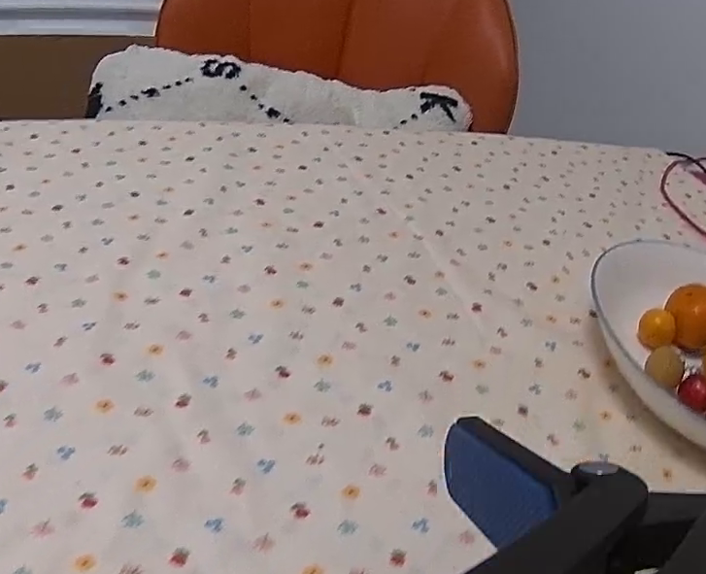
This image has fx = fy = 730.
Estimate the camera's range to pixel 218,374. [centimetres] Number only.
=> 35.7
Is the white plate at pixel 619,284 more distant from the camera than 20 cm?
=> Yep
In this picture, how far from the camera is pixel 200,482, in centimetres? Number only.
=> 29.9
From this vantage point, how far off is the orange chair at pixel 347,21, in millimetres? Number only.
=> 949
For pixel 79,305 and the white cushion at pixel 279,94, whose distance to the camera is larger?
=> white cushion at pixel 279,94
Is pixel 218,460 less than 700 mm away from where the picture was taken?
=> Yep
